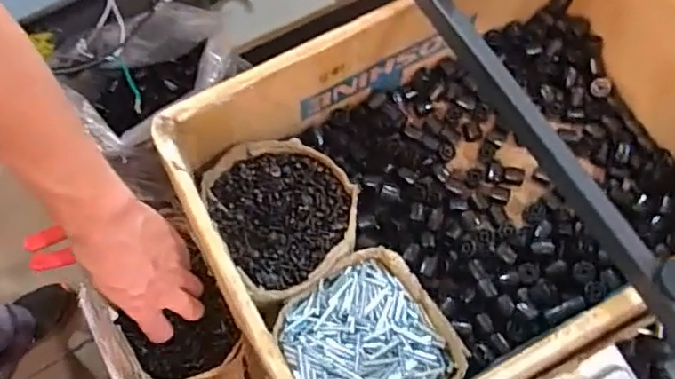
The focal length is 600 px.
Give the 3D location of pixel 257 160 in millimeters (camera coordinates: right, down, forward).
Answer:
(-87, -31, 646)

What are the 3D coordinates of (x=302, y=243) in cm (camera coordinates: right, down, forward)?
(-3.7, 5.6, 61.5)

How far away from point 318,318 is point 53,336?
37.33 inches

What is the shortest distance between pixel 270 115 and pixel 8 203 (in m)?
0.94

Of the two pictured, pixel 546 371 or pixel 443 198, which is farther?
pixel 443 198

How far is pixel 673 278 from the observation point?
43.8 centimetres

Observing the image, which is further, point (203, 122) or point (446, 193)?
point (446, 193)

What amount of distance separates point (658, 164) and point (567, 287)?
0.19m

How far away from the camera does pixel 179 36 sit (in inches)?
23.89

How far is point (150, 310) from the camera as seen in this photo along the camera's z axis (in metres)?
0.55

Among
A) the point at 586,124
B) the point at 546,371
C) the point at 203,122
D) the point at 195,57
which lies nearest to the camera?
the point at 546,371

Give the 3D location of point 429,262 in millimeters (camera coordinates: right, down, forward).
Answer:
(98, 79, 647)

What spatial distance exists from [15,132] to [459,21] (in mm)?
359

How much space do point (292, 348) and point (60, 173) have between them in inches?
10.27

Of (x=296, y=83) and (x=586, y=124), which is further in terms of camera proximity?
(x=586, y=124)

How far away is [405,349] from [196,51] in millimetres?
383

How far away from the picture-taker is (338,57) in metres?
0.60

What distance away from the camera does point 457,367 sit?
0.57 metres

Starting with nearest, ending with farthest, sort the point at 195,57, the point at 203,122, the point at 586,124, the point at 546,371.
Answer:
the point at 546,371, the point at 203,122, the point at 195,57, the point at 586,124

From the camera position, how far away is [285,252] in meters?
0.61

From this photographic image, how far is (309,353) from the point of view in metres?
0.56

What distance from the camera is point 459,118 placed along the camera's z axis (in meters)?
0.73

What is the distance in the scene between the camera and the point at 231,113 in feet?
1.90
